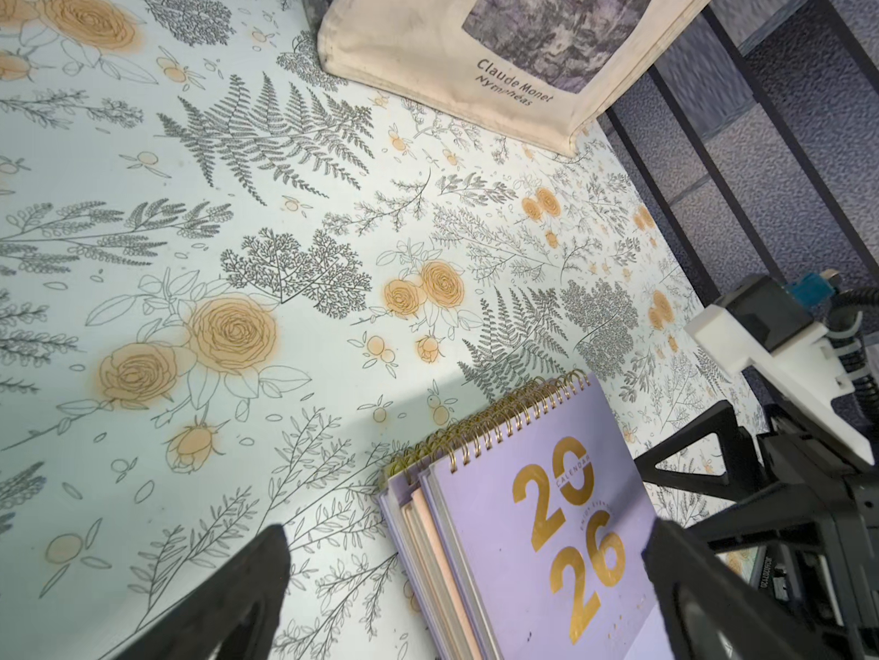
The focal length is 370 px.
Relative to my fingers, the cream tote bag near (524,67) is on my right.
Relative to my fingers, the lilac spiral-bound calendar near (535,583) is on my right.
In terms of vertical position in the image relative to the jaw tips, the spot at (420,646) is further down.
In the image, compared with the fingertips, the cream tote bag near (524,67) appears higher.
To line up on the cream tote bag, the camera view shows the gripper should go up.
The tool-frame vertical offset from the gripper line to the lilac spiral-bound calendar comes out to 9.4 cm down.
